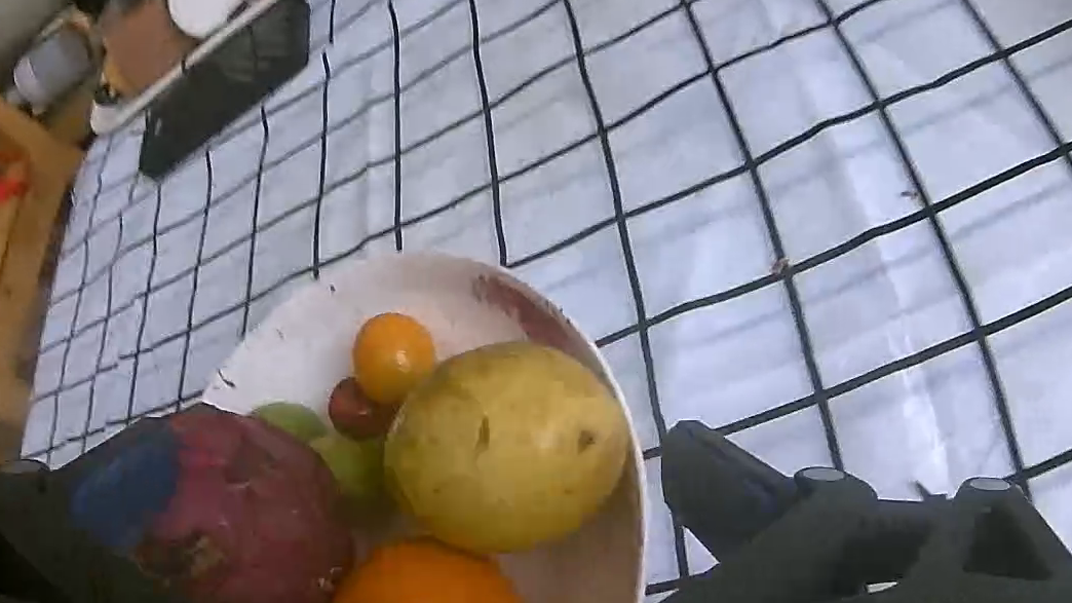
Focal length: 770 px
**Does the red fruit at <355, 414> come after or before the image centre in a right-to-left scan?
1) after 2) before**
1) after

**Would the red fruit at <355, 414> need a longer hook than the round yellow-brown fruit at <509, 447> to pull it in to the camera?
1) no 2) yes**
2) yes

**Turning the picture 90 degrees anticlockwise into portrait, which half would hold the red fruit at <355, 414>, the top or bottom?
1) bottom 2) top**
1) bottom

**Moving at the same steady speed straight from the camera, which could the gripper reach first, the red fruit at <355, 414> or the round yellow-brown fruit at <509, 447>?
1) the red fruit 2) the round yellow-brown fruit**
2) the round yellow-brown fruit

